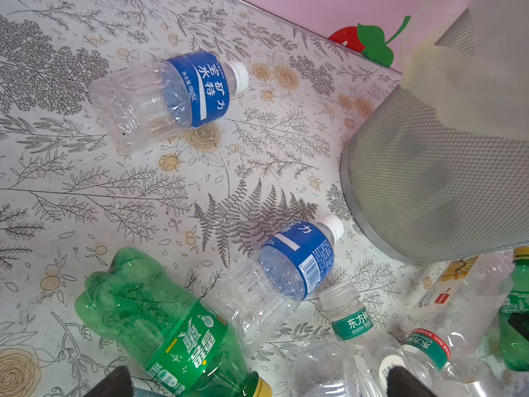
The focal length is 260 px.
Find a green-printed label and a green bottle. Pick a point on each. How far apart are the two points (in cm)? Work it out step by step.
Green-printed label: pixel (177, 364), depth ≈ 18.1 cm
Green bottle: pixel (135, 308), depth ≈ 18.3 cm
Gap in the image plane ≈ 4.6 cm
Depth gap = 18.3 − 18.1 = 0.2 cm
Total distance = √(gap in the image plane² + depth gap²) = √(4.6² + 0.2²) = 4.6 cm
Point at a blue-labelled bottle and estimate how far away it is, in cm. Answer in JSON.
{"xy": [156, 99], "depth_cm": 23.5}
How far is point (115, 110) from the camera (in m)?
0.22
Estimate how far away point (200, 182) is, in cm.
29.0
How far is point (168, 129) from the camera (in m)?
0.25
